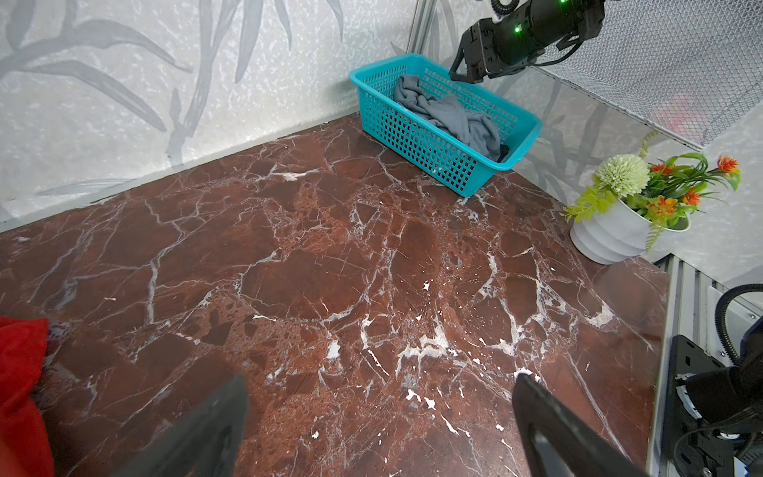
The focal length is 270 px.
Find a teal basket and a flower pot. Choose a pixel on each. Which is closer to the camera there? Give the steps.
Teal basket: pixel (427, 146), depth ~ 50.3 cm
Flower pot: pixel (610, 237), depth ~ 44.8 cm
Comparison: 44.8 < 50.3
Closer: flower pot
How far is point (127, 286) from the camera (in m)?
0.31
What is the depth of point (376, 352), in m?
0.33
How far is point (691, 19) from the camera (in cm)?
41.6
